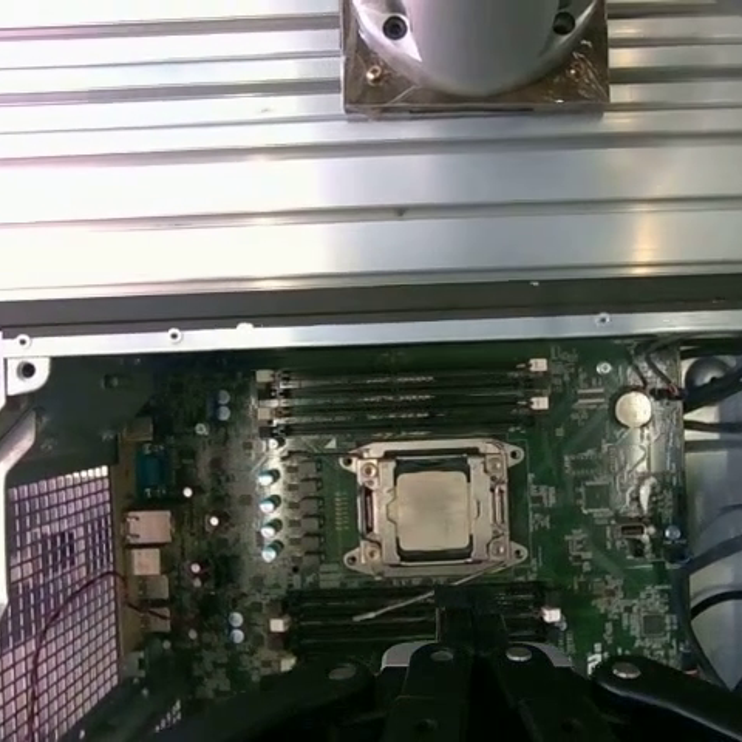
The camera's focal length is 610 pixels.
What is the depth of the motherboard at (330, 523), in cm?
33.4
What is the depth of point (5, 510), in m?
0.215
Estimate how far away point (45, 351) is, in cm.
19.9
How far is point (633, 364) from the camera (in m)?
0.349
